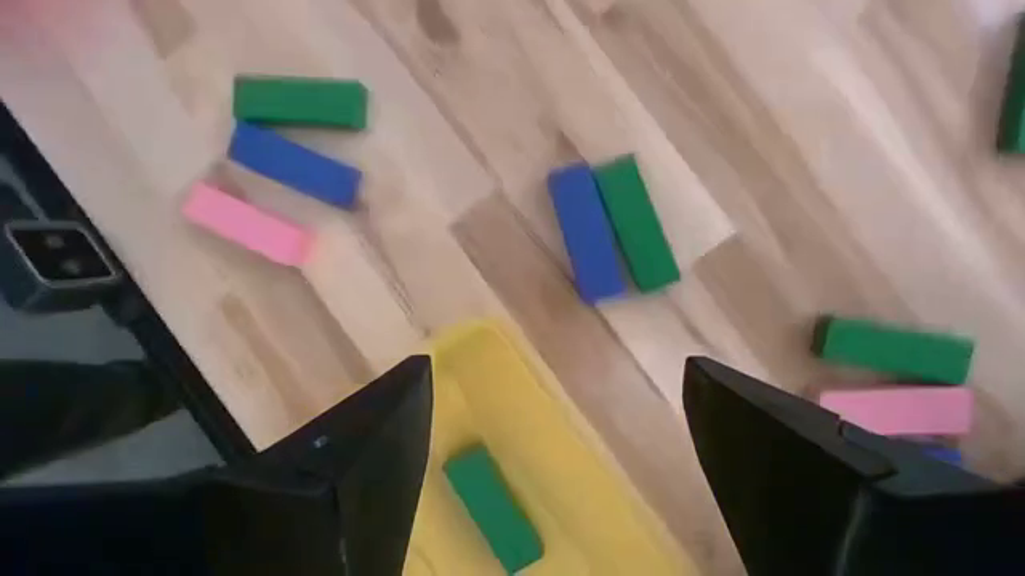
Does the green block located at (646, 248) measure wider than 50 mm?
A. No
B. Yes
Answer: A
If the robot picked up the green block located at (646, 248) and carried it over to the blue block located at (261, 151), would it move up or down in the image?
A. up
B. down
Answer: A
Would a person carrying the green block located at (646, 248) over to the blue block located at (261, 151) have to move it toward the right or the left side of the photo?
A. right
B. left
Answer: B
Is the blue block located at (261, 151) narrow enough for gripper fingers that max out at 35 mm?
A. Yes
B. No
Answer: A
